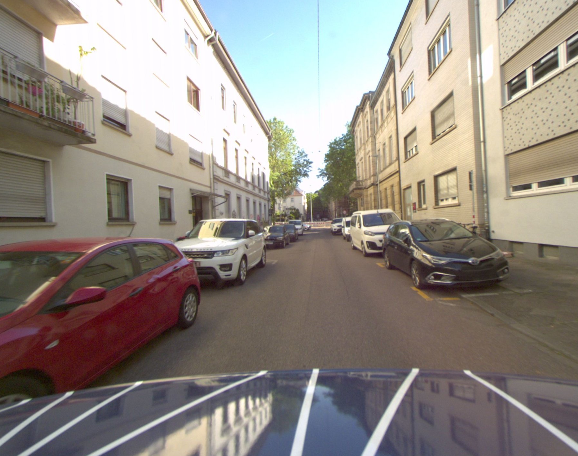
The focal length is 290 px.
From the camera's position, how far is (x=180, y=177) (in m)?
13.7

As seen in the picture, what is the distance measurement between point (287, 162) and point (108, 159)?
1454 inches

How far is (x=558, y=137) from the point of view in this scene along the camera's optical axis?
648cm

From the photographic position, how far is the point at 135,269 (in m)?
3.81

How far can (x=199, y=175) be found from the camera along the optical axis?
1573cm

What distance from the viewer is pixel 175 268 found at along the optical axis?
4.71 metres

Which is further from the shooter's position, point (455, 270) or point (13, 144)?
point (13, 144)

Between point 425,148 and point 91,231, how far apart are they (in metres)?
14.2

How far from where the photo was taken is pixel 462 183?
10.7m

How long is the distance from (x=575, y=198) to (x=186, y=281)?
27.3 ft

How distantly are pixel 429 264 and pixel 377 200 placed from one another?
2347 centimetres

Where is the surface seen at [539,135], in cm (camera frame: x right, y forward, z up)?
(653, 702, 242)

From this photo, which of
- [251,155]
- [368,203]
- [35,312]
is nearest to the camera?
[35,312]

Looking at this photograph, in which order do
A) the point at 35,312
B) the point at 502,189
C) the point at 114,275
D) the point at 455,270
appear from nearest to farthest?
the point at 35,312, the point at 114,275, the point at 455,270, the point at 502,189

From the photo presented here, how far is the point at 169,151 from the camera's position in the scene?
12.8 meters

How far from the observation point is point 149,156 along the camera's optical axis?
11357 mm

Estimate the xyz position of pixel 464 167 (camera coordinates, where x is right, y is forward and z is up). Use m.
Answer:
(6.70, 10.55, 2.31)

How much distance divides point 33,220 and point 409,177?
16.6m

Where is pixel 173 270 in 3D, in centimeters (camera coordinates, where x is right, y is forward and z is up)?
(-169, 461, -63)

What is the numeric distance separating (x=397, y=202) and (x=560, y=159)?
1461 cm

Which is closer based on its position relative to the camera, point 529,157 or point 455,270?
point 455,270

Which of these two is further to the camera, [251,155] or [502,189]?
[251,155]

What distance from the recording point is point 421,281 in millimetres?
5680
